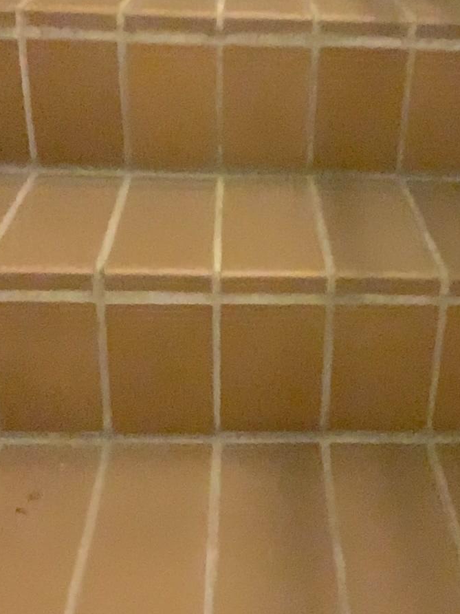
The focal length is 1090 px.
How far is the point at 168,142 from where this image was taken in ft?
3.97

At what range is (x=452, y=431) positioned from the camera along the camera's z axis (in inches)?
42.1

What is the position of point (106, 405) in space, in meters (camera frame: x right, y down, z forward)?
(-0.12, 0.09, 1.05)

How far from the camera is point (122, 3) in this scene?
1152 millimetres

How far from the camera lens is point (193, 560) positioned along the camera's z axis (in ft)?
2.98

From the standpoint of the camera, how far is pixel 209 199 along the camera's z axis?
1.15 m

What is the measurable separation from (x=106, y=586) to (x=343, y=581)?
0.62 ft

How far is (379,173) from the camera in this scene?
47.9 inches

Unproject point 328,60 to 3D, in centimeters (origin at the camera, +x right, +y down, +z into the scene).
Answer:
(11, -27, 116)

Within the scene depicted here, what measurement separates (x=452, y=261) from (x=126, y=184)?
0.38 meters

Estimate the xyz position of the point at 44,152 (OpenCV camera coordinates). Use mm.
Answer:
(-207, -173, 1221)

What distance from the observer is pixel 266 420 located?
107cm

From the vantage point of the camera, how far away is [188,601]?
2.85 ft

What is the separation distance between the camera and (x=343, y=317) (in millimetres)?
1001
